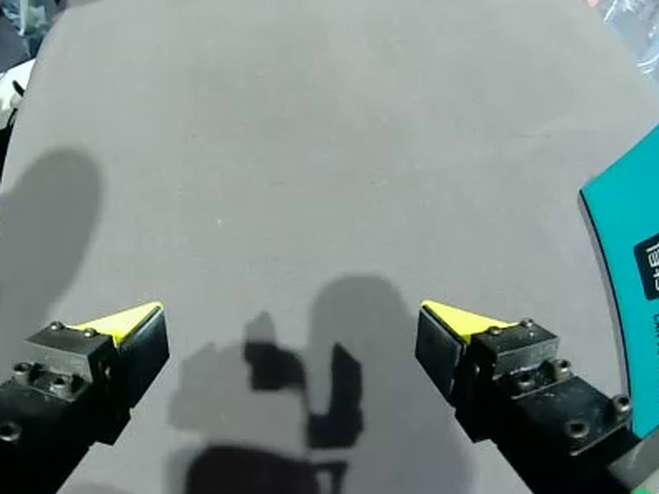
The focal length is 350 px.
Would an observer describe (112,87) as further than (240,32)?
No

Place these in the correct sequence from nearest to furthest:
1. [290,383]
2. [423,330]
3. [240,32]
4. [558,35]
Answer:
[423,330]
[290,383]
[240,32]
[558,35]

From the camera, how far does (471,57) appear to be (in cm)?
34.1

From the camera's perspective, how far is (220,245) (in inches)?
10.45

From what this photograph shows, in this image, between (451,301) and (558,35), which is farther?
(558,35)

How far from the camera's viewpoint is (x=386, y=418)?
9.43 inches

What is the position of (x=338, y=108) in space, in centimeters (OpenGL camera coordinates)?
(1.0, 12.6, -30.7)

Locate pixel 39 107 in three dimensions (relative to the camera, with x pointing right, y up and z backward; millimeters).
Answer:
(-340, 149, -285)

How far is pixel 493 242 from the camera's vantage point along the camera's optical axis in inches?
11.10

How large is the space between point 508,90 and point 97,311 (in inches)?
18.13

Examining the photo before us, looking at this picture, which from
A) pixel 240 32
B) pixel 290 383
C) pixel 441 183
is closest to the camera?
pixel 290 383

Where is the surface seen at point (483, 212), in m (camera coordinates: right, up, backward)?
(0.136, 0.026, -0.289)

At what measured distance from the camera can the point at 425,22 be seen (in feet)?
1.156

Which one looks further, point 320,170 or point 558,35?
point 558,35

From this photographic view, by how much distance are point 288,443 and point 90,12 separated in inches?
22.46

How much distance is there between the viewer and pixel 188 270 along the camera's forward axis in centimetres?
25.8

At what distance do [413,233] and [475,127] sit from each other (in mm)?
134

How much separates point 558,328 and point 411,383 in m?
0.145

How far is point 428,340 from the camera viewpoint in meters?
0.105

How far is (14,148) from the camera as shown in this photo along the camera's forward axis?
269mm

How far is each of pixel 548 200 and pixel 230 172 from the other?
301 mm

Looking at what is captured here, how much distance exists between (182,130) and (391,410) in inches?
11.62

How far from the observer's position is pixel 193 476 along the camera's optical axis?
0.701 ft
